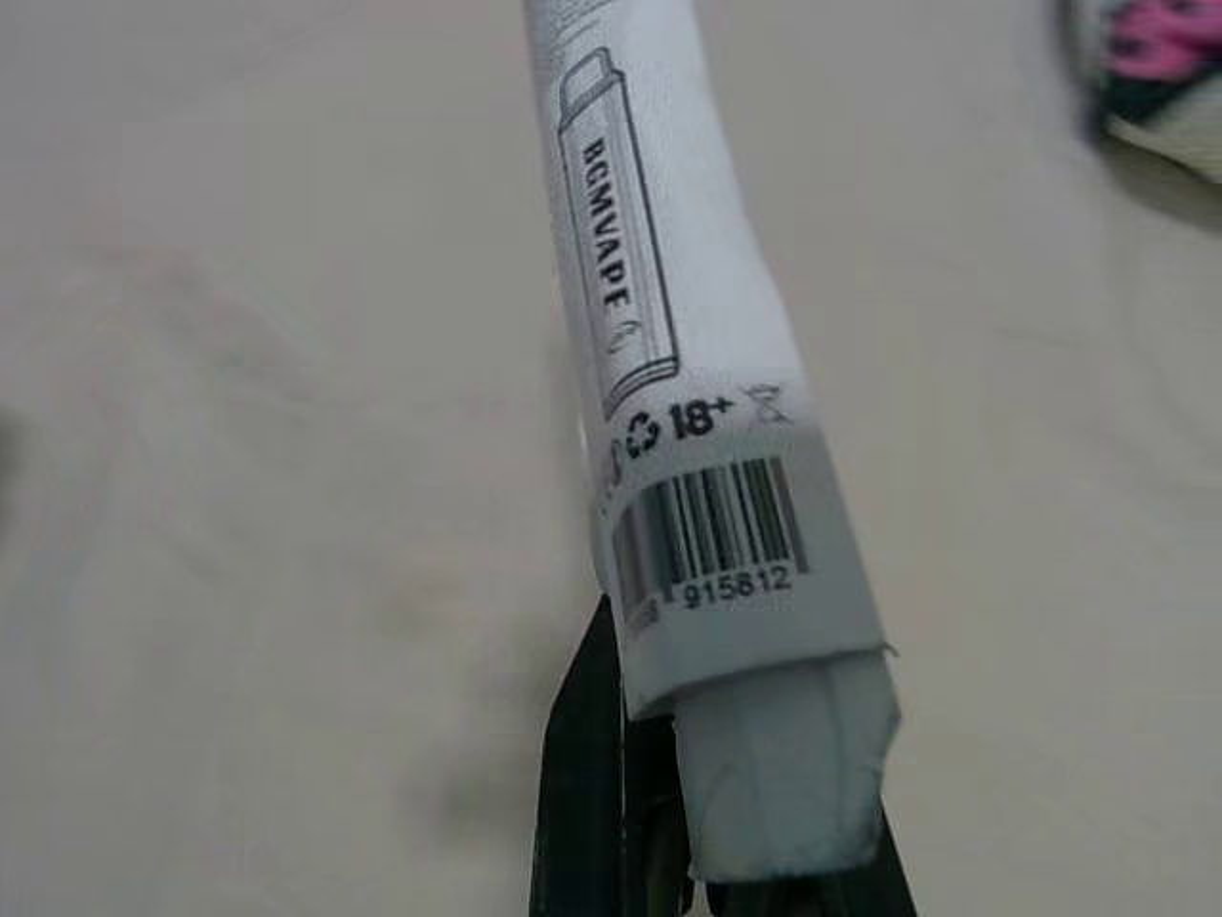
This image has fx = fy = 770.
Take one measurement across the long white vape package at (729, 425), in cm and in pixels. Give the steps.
Actual size: about 2.3 cm
Opposite edges: (587, 455), (815, 407)
Size in pixels = sqrt((815 - 587)^2 + (455 - 407)^2) = 233 px
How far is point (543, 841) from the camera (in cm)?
6.4
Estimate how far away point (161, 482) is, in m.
0.273
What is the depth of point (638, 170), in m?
0.089
